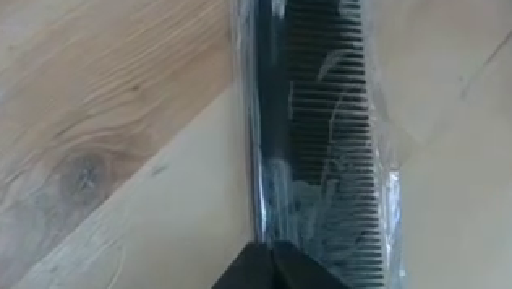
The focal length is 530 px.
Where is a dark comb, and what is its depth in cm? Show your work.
Pixel: (315, 156)
Opposite edges: (250, 105), (368, 95)
Span in pixels = √((368 - 250)² + (105 - 95)²) = 118 px
Real span ≈ 2.6 cm
Depth = focal length × real span / span in pixels = 530 × 2.6 / 118 = 11.7 cm
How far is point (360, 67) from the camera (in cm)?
11.4
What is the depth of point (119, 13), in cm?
11.2
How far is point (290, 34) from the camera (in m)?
0.11
